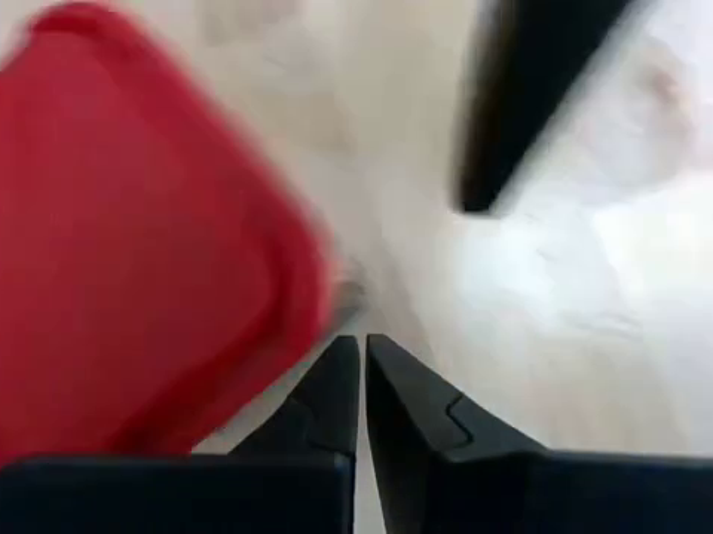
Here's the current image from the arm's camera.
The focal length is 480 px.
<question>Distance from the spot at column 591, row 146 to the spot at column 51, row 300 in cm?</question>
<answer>Best guess: 12.1 cm.</answer>
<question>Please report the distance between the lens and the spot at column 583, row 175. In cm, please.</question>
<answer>12.2 cm.</answer>
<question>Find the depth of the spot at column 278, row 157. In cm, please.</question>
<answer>12.8 cm.</answer>
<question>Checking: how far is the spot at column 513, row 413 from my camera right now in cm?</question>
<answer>It's about 12.1 cm away.</answer>
